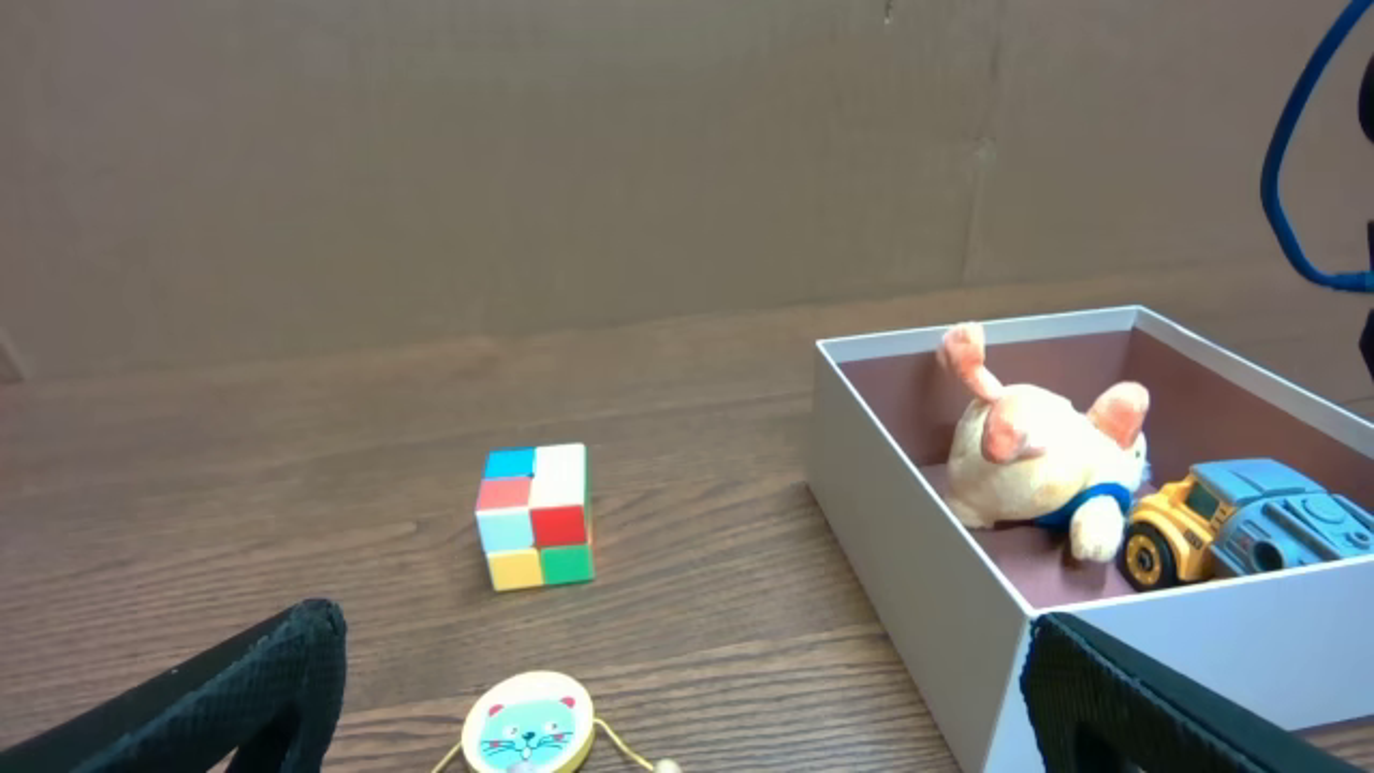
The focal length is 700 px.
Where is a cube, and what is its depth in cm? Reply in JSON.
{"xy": [531, 492], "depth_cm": 32.3}
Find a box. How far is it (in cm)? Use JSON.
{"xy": [1267, 634], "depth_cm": 22.1}
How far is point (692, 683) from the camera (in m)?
0.290
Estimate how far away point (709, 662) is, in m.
0.299
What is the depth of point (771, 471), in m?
0.418
